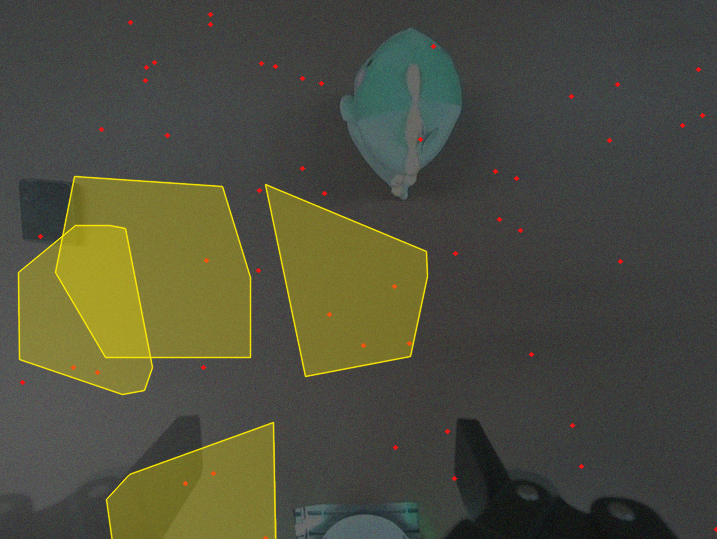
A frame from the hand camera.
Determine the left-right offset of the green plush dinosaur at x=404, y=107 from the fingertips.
right 5 cm

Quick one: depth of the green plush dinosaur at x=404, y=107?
38 cm

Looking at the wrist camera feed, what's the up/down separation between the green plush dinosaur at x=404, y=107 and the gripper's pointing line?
up 18 cm

